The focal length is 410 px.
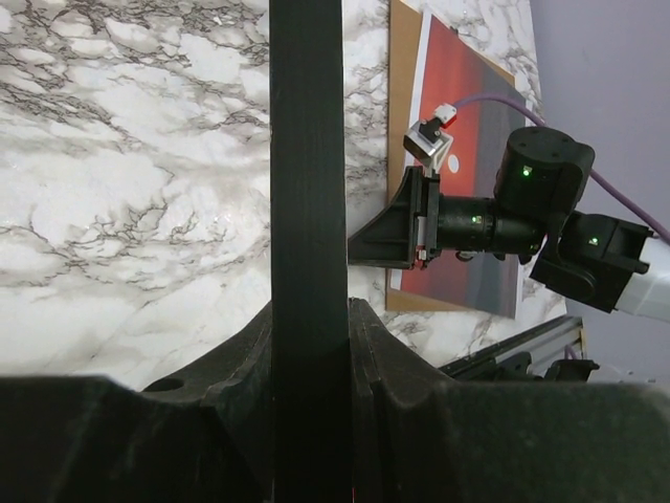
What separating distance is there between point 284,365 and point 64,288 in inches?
10.56

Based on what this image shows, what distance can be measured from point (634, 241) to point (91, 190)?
454 mm

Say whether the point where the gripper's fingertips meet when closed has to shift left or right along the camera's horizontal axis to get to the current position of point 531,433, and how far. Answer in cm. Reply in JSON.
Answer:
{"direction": "right", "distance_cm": 2.1}

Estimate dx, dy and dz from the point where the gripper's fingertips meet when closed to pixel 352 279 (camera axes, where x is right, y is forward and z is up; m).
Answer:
(0.023, 0.313, -0.007)

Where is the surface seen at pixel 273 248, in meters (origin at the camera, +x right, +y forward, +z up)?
(-0.016, 0.105, 0.002)

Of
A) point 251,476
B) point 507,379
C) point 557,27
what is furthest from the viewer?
point 557,27

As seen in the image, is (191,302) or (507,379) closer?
(191,302)

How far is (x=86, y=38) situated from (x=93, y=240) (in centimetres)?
15.8

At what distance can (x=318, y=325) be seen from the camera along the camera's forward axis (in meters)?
0.11

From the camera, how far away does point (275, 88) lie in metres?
0.10

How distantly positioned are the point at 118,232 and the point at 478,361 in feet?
1.64

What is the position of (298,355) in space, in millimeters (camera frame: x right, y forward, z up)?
(-10, 105, -25)

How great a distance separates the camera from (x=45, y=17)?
11.86 inches

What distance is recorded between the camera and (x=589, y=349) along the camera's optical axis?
79.6cm

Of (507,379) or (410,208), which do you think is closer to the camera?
(410,208)

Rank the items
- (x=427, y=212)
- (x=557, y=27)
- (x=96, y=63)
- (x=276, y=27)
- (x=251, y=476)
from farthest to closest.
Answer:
(x=557, y=27) > (x=427, y=212) > (x=96, y=63) > (x=276, y=27) > (x=251, y=476)

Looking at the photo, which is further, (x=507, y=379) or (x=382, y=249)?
(x=507, y=379)

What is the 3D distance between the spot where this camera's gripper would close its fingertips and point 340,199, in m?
0.06

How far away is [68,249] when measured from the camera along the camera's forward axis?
30.0 centimetres

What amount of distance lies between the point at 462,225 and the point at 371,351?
1.084ft

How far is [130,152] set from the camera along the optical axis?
0.33m

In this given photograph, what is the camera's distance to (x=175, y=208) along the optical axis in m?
0.35

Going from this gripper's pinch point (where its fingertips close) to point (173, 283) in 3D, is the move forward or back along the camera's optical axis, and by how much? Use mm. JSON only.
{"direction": "forward", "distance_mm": 195}

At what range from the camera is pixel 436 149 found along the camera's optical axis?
0.43 metres

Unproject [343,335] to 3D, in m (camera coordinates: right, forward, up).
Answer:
(0.002, 0.106, -0.020)

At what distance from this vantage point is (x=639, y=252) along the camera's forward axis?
13.78 inches

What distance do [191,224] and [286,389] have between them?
11.18 inches
